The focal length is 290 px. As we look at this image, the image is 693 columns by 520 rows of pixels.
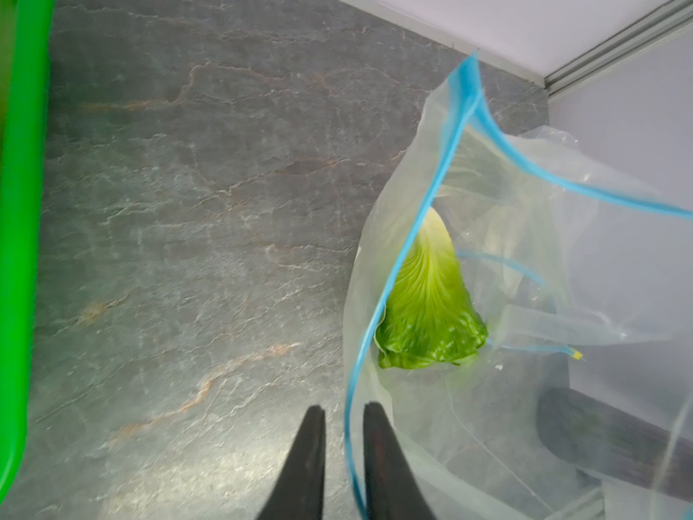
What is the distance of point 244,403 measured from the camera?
29.1 centimetres

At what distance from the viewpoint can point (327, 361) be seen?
33.4 centimetres

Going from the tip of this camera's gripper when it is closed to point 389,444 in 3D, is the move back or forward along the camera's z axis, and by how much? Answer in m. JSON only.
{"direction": "back", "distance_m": 0.020}

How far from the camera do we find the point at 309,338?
32.6cm

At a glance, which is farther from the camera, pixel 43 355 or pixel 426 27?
pixel 426 27

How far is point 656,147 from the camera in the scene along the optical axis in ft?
1.62

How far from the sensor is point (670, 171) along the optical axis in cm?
48.0

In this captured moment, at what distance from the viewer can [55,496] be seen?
0.23 m

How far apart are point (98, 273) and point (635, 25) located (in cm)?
82.8

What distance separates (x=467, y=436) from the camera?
0.41 metres

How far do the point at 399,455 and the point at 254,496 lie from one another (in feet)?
0.97

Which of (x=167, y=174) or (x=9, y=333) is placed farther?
(x=167, y=174)

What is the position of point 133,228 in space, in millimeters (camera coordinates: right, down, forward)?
(-195, -27, 260)

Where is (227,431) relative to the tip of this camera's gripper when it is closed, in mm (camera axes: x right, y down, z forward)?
(-114, 107, 187)

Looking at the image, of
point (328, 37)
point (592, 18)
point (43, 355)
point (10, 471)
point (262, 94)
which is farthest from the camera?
point (592, 18)

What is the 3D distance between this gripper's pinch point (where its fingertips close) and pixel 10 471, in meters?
0.19

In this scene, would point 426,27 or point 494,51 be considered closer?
point 426,27

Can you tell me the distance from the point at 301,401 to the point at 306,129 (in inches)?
11.38

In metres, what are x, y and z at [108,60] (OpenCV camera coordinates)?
(-0.220, -0.172, 0.260)

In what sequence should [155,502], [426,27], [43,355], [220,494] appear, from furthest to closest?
[426,27] > [220,494] > [155,502] > [43,355]

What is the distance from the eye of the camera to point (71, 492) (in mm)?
229

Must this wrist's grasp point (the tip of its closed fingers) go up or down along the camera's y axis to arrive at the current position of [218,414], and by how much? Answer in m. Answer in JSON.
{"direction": "down", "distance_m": 0.090}

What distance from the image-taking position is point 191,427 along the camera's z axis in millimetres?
269

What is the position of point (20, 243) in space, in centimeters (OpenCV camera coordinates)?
(-18.2, -0.9, 15.6)

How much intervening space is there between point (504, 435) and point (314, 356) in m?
0.33

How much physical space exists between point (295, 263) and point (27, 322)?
20.8 cm

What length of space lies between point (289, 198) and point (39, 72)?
0.666 feet
